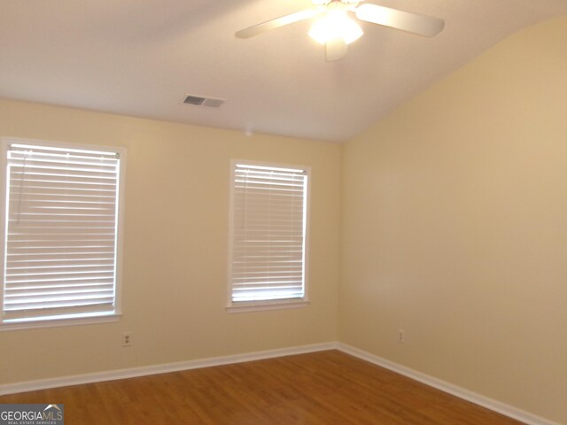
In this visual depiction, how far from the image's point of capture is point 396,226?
15.2 feet

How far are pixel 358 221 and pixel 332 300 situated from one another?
3.24 ft

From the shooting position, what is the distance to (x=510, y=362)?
3551 mm

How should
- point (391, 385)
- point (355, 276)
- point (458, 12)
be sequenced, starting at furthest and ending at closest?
point (355, 276) → point (391, 385) → point (458, 12)

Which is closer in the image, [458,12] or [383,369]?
[458,12]

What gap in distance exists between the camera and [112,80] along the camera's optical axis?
11.7 feet

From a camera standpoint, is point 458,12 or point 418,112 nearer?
point 458,12

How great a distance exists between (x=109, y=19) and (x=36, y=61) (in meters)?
0.77

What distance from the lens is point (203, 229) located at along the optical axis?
180 inches

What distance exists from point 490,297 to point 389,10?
98.9 inches

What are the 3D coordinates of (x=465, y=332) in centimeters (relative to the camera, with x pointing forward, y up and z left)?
(389, -102, -154)

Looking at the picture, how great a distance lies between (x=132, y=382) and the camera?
407cm

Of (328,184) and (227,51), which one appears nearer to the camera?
(227,51)

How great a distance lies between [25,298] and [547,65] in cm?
447

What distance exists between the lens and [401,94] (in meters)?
4.36

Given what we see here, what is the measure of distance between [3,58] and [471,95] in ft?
11.8

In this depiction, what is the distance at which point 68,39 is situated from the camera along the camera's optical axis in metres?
3.03

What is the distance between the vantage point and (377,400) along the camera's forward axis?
3.79 meters

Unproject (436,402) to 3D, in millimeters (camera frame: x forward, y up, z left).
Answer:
(3758, -1551, -1247)

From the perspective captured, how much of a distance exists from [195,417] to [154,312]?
123 centimetres

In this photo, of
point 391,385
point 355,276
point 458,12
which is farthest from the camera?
point 355,276

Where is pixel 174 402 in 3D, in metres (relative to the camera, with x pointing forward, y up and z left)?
(3.64, -1.50, 0.87)

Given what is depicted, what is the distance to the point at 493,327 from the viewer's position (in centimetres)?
368
